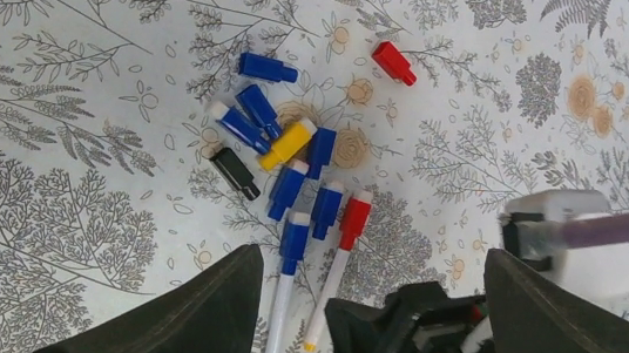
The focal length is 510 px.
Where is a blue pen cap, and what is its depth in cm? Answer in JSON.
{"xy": [251, 99], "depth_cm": 29.1}
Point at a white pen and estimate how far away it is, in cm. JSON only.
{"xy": [296, 225], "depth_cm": 31.6}
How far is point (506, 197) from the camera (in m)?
0.431
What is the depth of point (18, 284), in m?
0.250
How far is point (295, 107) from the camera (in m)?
0.317
